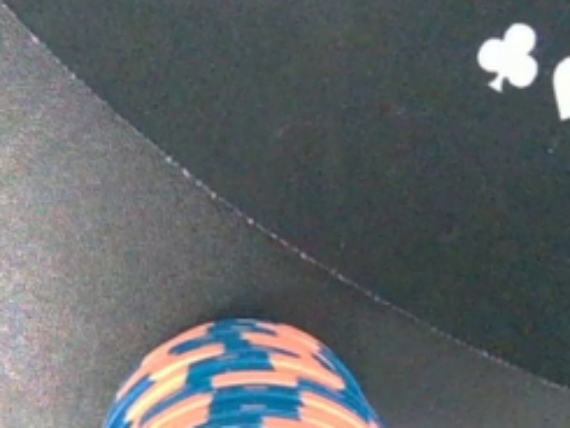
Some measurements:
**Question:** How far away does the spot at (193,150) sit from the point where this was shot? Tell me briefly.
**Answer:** The spot at (193,150) appears at a camera distance of 10.6cm.

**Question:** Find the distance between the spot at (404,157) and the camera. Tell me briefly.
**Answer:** The depth at the spot at (404,157) is 10.9cm.

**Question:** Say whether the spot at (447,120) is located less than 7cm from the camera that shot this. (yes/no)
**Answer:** No.

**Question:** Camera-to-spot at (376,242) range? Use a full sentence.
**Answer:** Seen from the camera, the spot at (376,242) lies at a depth of 11.1cm.

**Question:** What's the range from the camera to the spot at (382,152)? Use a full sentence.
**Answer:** The distance from the camera to the spot at (382,152) comes out to 10.8cm.

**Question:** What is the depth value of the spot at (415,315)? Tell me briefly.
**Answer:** The depth at the spot at (415,315) is 11.3cm.

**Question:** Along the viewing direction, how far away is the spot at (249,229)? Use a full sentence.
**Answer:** The camera sees the spot at (249,229) at a depth of 11.1cm.

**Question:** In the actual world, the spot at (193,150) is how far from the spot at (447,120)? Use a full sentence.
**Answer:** The 3D distance between the spot at (193,150) and the spot at (447,120) comes to 3.7cm.

